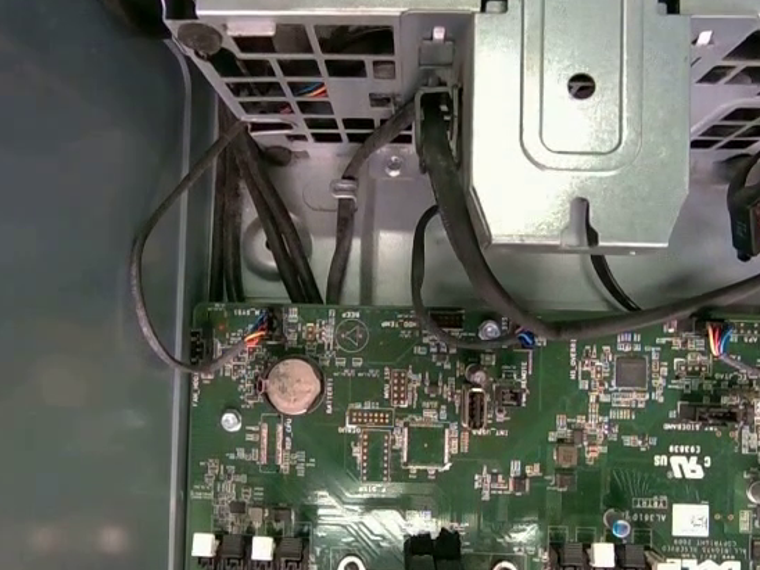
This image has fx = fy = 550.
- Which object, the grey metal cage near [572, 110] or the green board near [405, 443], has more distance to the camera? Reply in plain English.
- The green board is the farther one.
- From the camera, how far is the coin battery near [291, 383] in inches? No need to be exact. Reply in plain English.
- Its depth is about 8 inches.
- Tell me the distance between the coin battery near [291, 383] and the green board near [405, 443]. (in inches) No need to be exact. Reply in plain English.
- ~2 inches
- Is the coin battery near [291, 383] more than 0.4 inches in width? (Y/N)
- Y
